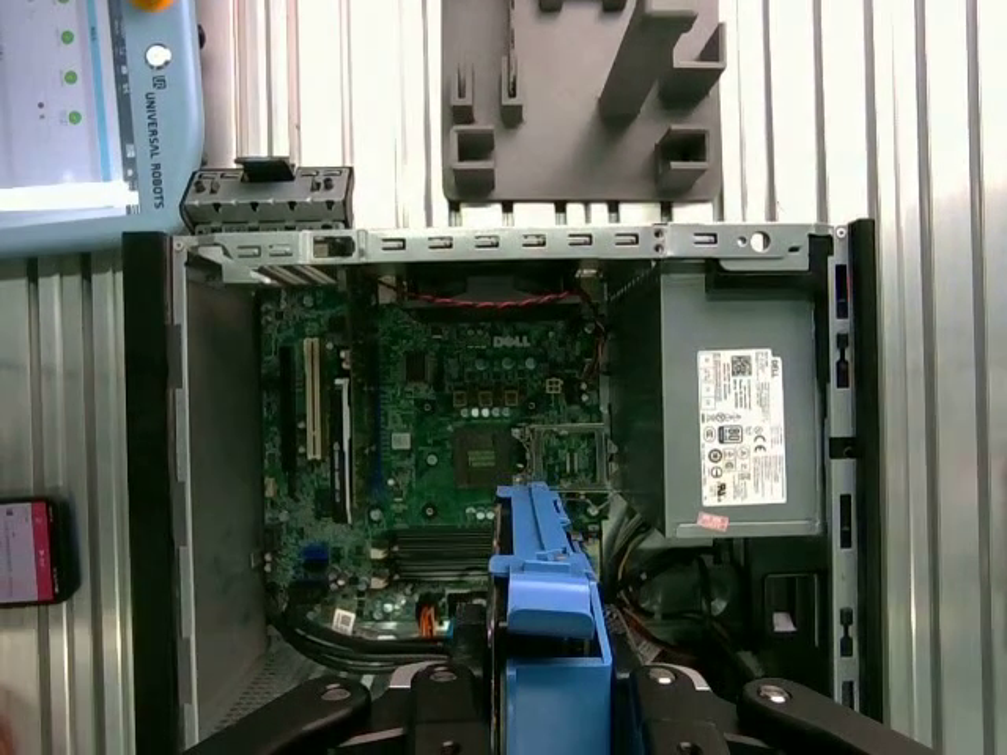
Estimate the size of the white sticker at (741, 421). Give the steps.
Physical size ≈ 7.7 cm
Endpoints: (739, 349), (744, 503)
Apparent size = √((744 − 739)² + (503 − 349)²) = 154 px
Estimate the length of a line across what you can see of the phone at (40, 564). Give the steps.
Physical size ≈ 8.0 cm
Endpoints: (40, 496), (40, 604)
Apparent size = 604 − 496 = 108 px
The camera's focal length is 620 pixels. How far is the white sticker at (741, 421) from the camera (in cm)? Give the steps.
Depth = focal length × physical size ÷ apparent size = 620 × 7.7 ÷ 154 = 31.0 cm
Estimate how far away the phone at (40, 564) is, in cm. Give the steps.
Depth = focal length × physical size ÷ apparent size = 620 × 8.0 ÷ 108 = 45.9 cm
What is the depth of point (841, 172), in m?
0.47
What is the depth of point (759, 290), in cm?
31.0
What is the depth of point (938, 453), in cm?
46.8
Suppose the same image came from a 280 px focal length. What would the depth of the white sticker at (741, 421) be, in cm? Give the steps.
Depth = focal length × physical size ÷ apparent size = 280 × 7.7 ÷ 154 = 14.0 cm
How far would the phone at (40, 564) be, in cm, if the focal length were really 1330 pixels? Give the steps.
Depth = focal length × physical size ÷ apparent size = 1330 × 8.0 ÷ 108 = 98.5 cm
